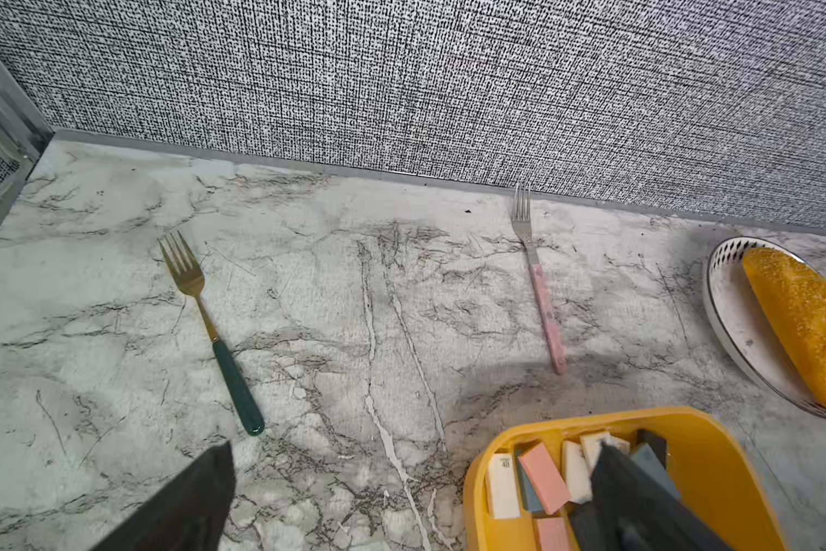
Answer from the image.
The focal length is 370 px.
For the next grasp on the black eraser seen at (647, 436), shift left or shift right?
right
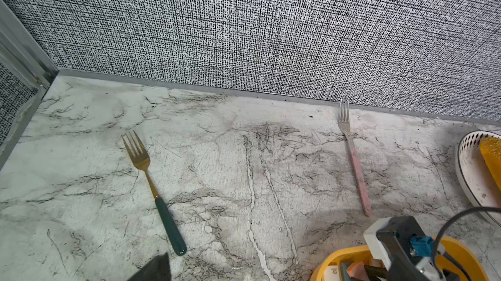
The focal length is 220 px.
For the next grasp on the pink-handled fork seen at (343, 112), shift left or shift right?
right
